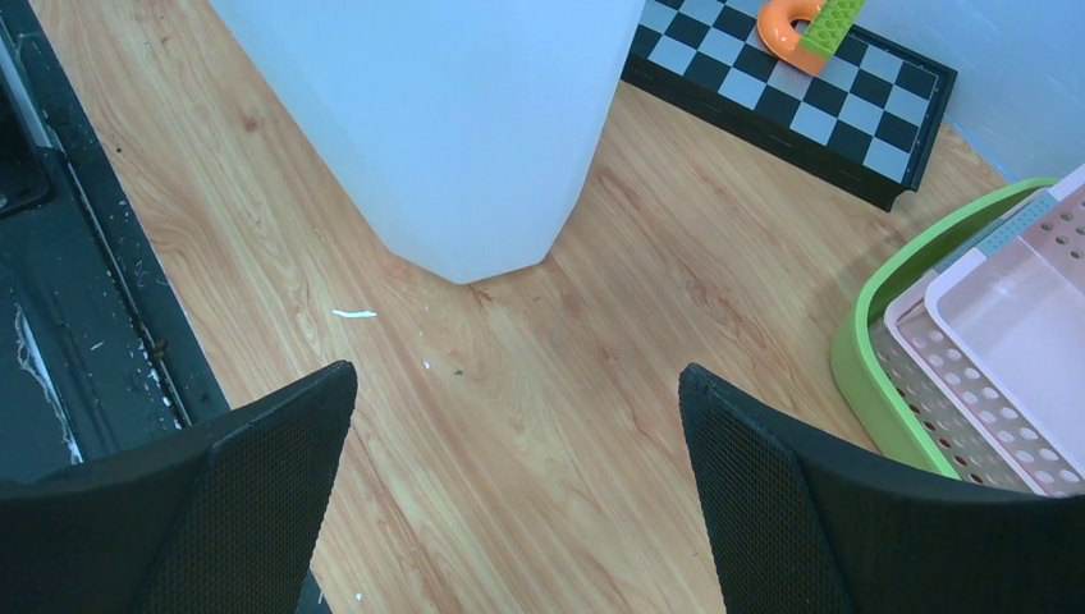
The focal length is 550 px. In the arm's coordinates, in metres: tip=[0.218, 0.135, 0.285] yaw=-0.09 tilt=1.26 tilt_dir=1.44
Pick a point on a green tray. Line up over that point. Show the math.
Green tray: pixel (864, 384)
Where the gripper would land: (490, 472)
Error right in the image: about 0.265 m
Error up in the image: about 0.057 m
Image right, in the arm's axes = (cos(yaw), sin(yaw)) = (cos(-0.09), sin(-0.09)) = (0.996, -0.090)
Image up, in the arm's axes = (-sin(yaw), cos(yaw)) = (0.090, 0.996)
Move = error right * image right + error up * image up = 0.265 * (0.996, -0.090) + 0.057 * (0.090, 0.996) = (0.269, 0.033) m
Target = tip + move = (0.218, 0.135) + (0.269, 0.033) = (0.487, 0.168) m
Distance to move = sqrt(0.269^2 + 0.033^2) = 0.271 m
Lined up already (within 0.02 m)? 0.271 >= 0.02, so no
